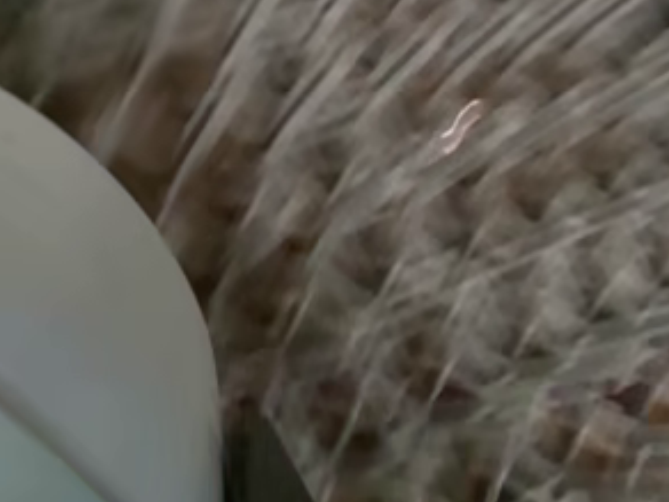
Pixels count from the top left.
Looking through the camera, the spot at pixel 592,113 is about 17.1 inches away.
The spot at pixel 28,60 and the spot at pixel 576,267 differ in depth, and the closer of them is the spot at pixel 28,60.
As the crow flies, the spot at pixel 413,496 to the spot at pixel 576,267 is 5.8 inches.
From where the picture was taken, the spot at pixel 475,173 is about 15.8 inches away.
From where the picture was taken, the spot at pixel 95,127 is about 13.2 inches away.
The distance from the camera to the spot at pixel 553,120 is 16.7 inches.
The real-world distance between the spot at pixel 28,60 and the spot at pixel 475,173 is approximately 9.1 inches.
